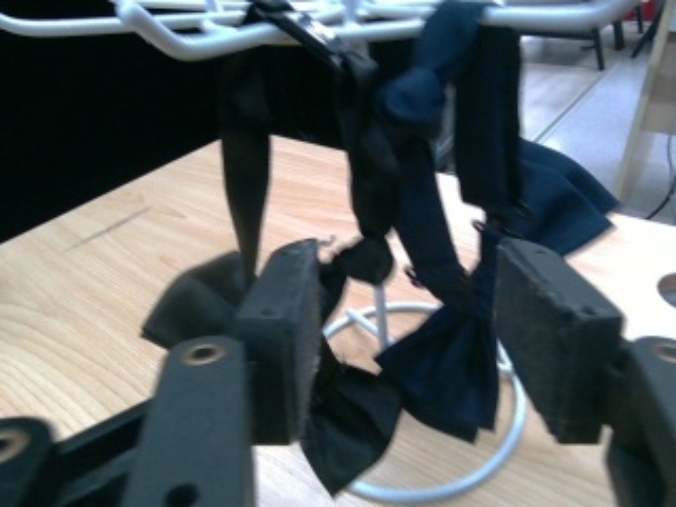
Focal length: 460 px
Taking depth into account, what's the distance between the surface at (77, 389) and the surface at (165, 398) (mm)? Estimated: 289mm.
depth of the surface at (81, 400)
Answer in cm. The depth is 29.5cm.
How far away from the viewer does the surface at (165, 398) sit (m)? It's 0.061m away.
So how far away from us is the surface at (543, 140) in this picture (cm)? 200.6cm.
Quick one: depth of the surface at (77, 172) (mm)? Depth: 938mm.
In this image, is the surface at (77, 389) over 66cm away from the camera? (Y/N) N.
